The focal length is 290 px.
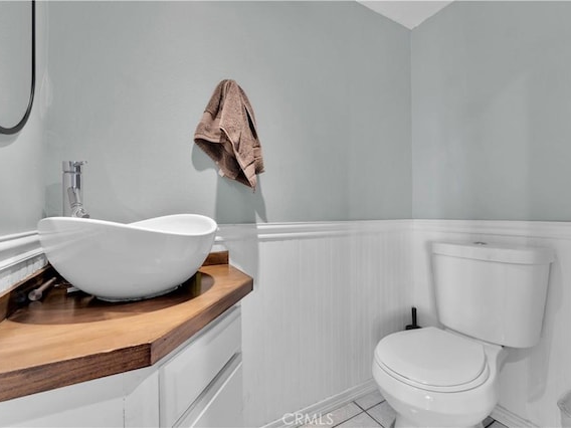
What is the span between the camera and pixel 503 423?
53.9 inches

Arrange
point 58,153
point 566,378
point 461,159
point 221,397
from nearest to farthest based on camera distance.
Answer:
point 221,397 < point 58,153 < point 566,378 < point 461,159

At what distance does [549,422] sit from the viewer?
1.24 meters

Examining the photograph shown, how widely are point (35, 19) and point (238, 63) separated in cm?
69

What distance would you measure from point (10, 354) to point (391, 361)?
3.67ft

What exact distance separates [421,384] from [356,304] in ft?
1.92

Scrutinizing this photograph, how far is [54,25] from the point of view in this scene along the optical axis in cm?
98

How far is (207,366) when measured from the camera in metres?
0.60

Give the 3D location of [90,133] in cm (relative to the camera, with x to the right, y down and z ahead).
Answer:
(-69, -29, 103)

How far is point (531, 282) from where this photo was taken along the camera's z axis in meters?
1.18

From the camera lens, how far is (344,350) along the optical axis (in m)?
1.52

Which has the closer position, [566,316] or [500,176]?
[566,316]

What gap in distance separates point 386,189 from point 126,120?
4.49ft

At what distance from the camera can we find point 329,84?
1.53 m

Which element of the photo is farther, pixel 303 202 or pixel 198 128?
pixel 303 202

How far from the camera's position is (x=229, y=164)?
1.19m

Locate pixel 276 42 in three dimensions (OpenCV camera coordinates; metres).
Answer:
(-0.04, -0.81, 1.38)

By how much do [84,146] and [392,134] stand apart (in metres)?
1.56

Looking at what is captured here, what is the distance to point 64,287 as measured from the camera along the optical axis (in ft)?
2.62

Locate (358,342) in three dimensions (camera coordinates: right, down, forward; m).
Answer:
(0.39, 0.68, 1.57)

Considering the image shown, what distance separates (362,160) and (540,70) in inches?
33.1

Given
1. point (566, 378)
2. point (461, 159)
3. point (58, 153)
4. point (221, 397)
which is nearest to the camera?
point (221, 397)

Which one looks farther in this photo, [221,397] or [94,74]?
[94,74]
